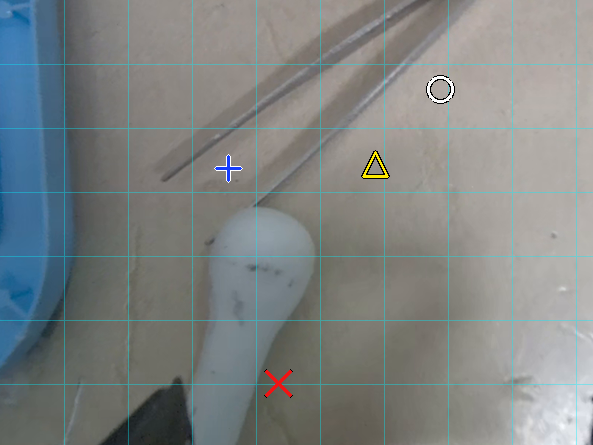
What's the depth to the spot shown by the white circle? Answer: 13.1cm
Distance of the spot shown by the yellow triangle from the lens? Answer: 13.5cm
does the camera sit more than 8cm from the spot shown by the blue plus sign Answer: yes
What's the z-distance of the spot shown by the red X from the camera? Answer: 14.3cm
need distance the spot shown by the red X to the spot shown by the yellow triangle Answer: 6.0cm
